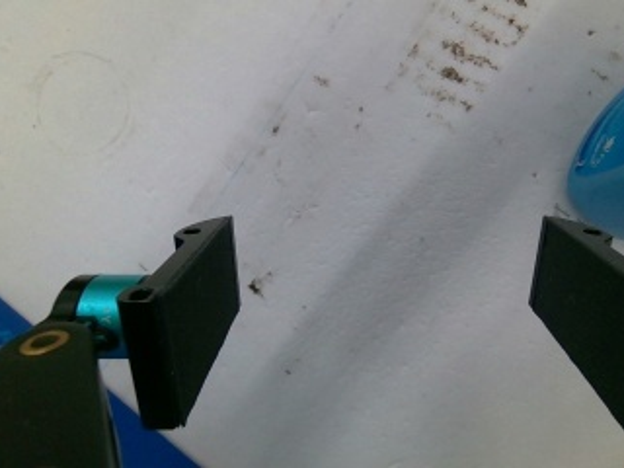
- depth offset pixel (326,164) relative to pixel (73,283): 12 cm.
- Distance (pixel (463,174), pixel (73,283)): 16 cm.
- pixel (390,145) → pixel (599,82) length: 10 cm.
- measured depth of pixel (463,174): 19 cm.
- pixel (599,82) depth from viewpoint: 18 cm.
